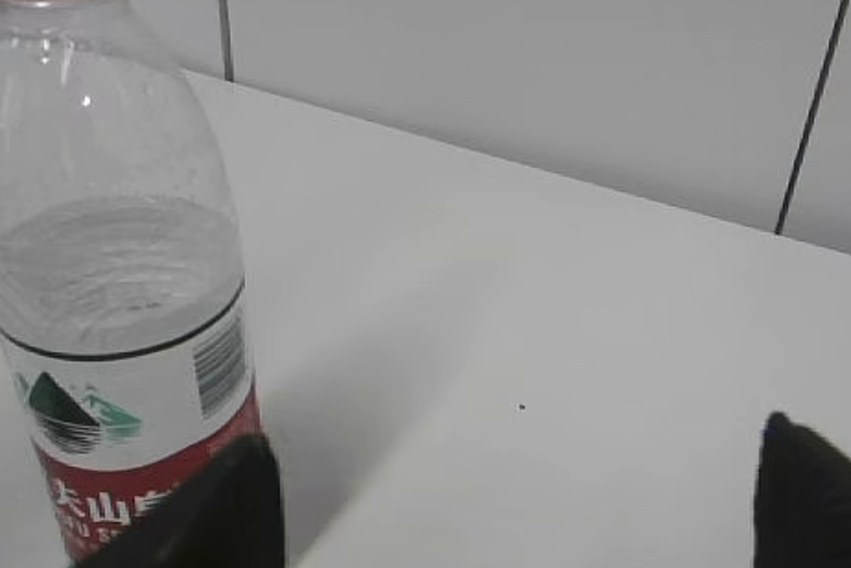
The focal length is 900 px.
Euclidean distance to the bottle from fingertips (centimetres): 14.2
